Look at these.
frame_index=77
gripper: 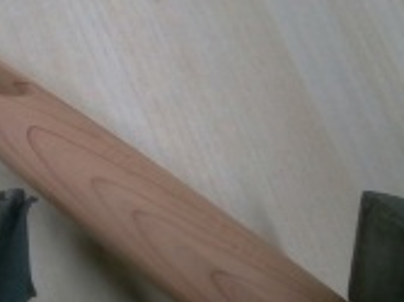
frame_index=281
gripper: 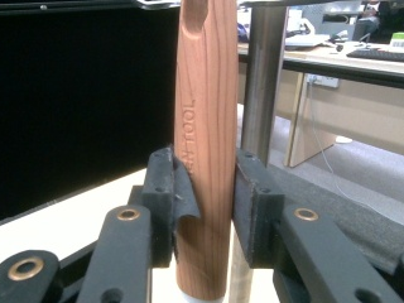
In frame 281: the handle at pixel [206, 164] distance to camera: 0.09 m
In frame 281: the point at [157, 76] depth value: 0.83 m
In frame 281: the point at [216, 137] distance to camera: 0.09 m
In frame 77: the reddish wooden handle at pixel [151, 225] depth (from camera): 0.09 m
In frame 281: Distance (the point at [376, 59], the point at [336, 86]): 0.23 m
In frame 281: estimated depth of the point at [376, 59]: 1.32 m
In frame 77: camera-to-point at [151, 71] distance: 0.13 m
